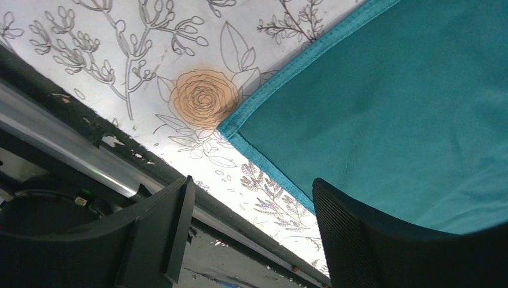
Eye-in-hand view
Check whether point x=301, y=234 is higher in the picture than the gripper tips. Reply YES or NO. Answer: NO
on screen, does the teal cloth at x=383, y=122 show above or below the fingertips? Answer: above
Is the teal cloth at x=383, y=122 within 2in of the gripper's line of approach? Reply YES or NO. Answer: NO
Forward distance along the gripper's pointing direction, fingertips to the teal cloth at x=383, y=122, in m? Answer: about 0.037m
